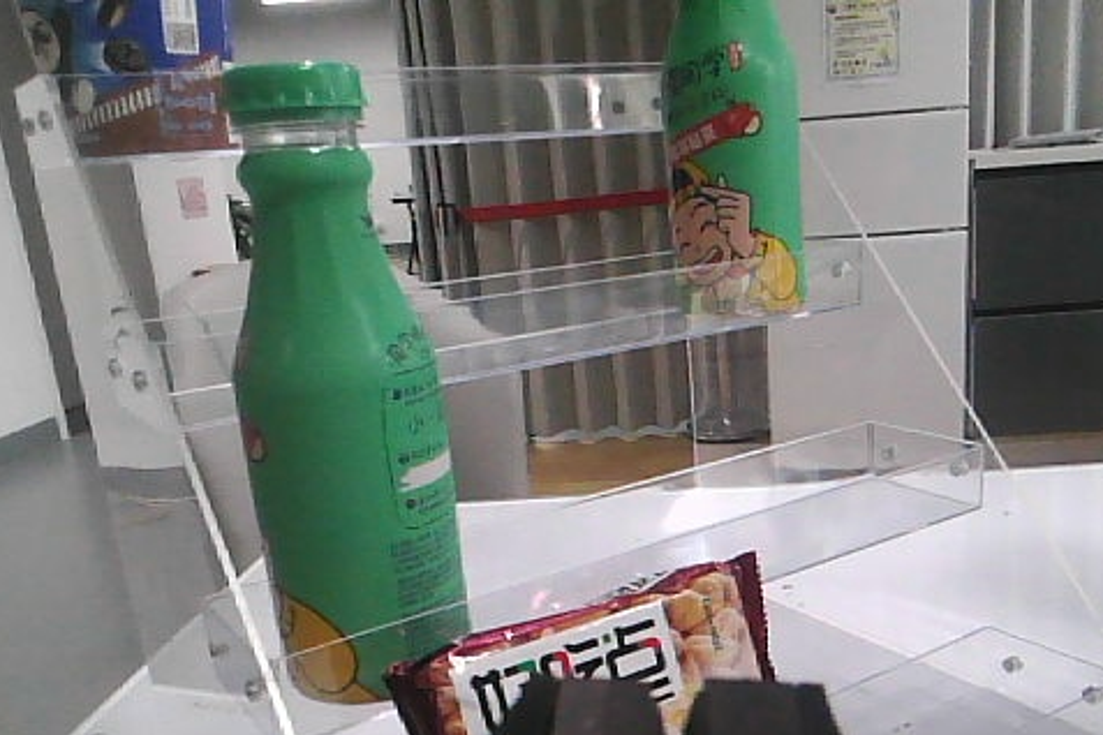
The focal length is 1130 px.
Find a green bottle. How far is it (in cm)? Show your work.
Position in the image: (341, 394)
Endpoints: (233, 395), (436, 361)
Size in pixels = √((436 - 233)² + (395 - 361)²) = 206 px
Real size ≈ 6.4 cm
Distance from the camera = focal length · real size / size in pixels = 1130 · 6.4 / 206 = 35.1 cm
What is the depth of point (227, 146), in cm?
46.3
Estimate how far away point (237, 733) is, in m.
0.58
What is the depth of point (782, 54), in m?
0.52
